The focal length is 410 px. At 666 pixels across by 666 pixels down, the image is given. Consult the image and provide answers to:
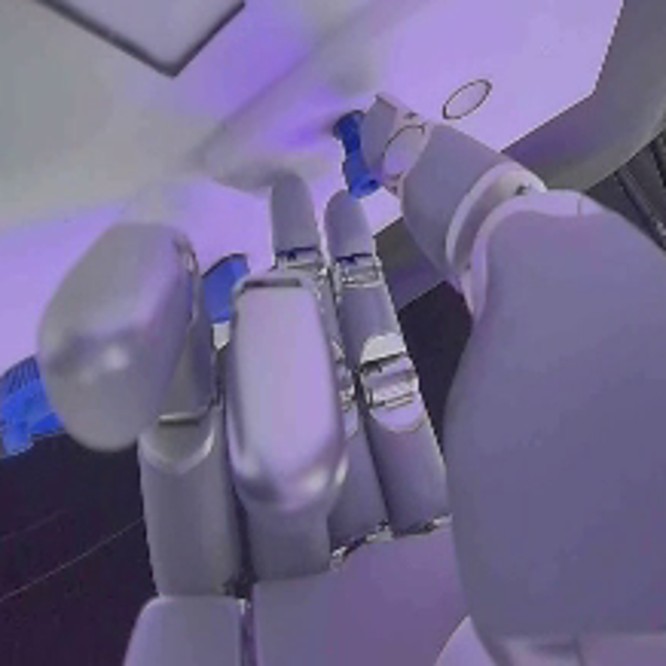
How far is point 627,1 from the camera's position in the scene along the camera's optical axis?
0.124 meters

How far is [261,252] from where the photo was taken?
18.8 centimetres

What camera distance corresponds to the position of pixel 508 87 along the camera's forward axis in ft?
0.512

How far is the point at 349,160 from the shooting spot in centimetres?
12.4

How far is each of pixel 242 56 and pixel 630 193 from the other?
2.248 ft

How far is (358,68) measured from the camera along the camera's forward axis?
11.0 centimetres

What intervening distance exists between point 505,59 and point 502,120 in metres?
0.052

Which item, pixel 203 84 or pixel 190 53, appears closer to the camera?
pixel 190 53

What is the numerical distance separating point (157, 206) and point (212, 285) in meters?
0.052

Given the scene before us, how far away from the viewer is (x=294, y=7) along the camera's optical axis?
83 mm

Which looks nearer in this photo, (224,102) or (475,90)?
(224,102)

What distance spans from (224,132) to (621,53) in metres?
0.211

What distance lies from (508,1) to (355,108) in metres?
0.057

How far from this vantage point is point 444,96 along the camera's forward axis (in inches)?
5.53

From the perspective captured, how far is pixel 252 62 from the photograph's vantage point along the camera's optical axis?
0.309ft

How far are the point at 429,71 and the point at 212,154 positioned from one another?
0.073m

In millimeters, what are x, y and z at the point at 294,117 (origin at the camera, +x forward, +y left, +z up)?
(119, 13, 51)

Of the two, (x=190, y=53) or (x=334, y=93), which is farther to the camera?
(x=334, y=93)

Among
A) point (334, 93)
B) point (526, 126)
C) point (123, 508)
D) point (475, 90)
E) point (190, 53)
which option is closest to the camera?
point (190, 53)

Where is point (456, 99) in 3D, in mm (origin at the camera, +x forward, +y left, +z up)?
(146, -45, 74)

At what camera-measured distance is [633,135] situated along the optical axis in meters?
0.372

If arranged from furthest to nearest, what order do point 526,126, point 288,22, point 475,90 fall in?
1. point 526,126
2. point 475,90
3. point 288,22

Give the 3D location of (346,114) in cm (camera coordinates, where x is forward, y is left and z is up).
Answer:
(12.7, -0.2, 5.6)
